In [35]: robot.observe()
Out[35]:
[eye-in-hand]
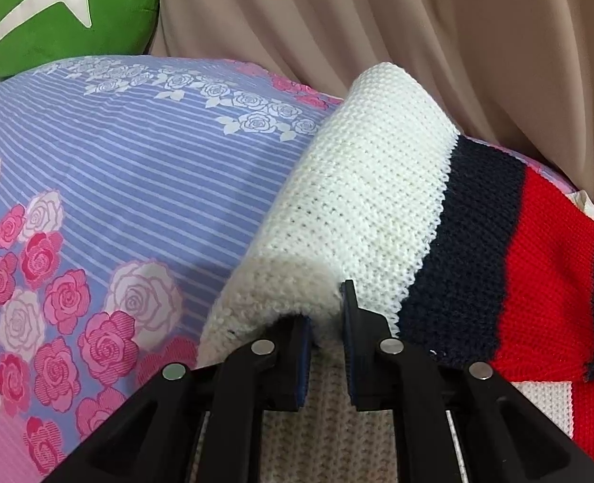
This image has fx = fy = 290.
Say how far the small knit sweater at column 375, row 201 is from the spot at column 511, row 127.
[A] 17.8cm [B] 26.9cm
B
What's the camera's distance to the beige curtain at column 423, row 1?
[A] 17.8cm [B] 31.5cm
A
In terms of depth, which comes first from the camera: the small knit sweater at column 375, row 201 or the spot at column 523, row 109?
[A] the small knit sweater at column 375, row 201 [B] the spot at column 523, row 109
A
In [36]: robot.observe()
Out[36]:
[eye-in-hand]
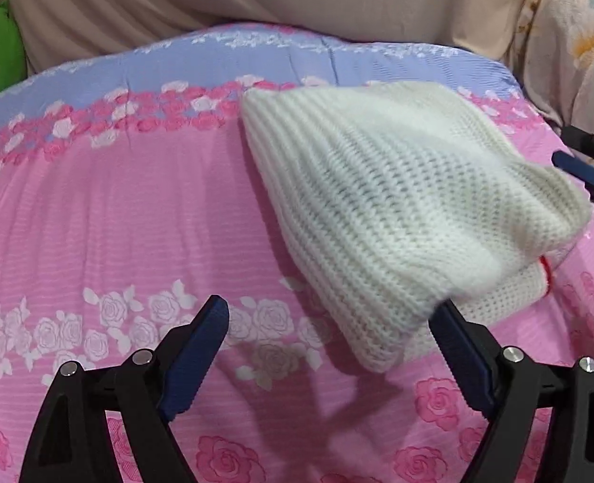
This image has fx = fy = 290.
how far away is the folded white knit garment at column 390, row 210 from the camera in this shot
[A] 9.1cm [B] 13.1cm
B
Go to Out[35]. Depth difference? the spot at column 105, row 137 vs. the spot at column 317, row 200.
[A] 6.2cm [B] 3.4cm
B
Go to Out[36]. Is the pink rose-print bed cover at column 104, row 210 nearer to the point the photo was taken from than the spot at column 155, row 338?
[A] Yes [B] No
B
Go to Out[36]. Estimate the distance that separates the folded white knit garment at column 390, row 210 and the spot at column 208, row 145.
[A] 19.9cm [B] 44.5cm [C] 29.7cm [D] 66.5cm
A
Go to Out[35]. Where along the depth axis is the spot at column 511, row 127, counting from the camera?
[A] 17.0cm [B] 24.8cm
B
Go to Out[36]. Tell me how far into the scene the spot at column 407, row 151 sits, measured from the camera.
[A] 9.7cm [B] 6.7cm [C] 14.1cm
C
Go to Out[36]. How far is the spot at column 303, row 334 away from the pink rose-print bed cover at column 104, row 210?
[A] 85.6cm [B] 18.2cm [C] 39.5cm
B
